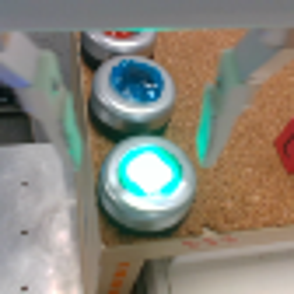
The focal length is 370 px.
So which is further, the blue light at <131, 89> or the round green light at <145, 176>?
the blue light

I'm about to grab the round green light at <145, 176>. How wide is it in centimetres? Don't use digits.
six centimetres

